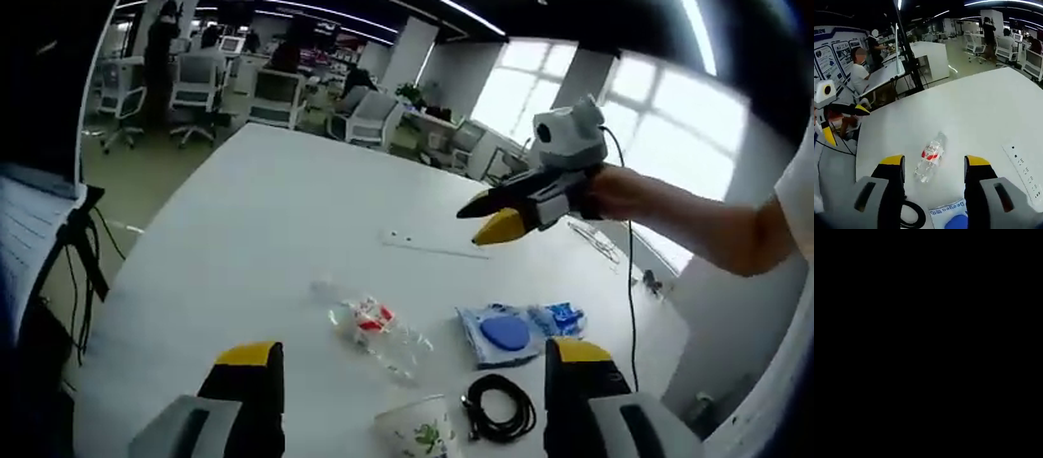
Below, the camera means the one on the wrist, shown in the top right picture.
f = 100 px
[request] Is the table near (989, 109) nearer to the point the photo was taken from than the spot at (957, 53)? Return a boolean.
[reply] True
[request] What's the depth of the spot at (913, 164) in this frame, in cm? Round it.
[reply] ~29cm.
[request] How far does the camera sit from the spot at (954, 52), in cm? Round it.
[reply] ~326cm.
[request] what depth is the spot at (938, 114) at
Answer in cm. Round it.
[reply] ~41cm.
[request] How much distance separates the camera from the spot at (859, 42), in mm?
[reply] ~2488mm.
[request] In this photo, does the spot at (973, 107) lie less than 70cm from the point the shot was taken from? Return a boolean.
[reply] True
